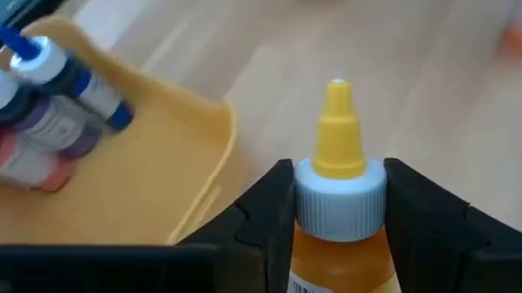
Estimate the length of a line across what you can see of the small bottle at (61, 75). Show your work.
Physical size: about 3.1 cm
Opposite edges: (50, 94), (74, 57)
Size in the image = sqrt((74 - 50)^2 + (94 - 57)^2) = 44 px
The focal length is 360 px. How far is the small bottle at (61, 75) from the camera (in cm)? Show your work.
Depth = focal length * physical size / size in the image = 360 * 3.1 / 44 = 25.4 cm
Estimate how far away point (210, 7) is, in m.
0.373
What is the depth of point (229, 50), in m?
0.344
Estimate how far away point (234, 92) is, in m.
0.322
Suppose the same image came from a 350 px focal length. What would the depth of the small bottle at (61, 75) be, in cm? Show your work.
Depth = focal length * physical size / size in the image = 350 * 3.1 / 44 = 24.7 cm
